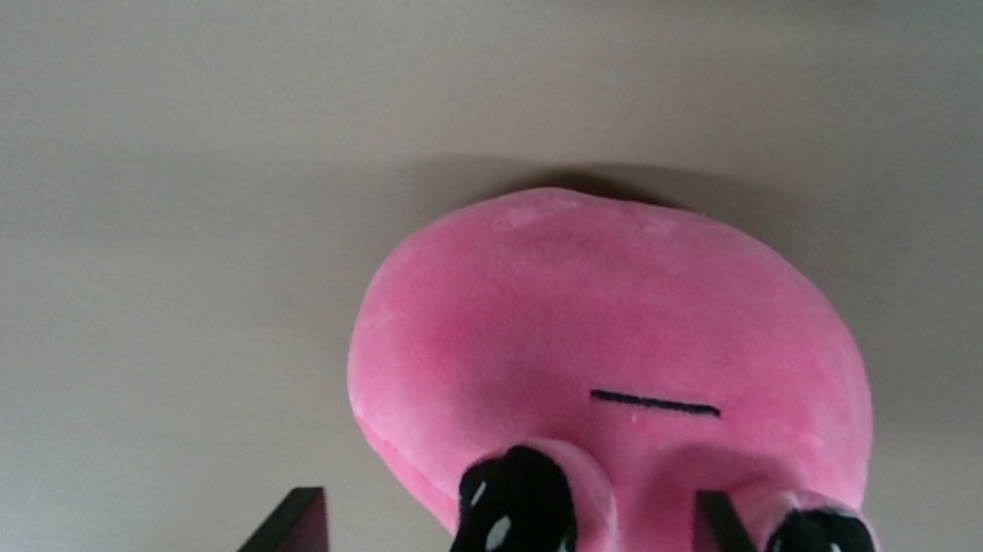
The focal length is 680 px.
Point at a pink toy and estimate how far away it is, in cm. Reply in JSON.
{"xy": [571, 358], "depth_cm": 19.0}
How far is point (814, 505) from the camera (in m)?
0.163
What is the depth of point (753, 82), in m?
0.266
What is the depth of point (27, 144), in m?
0.293
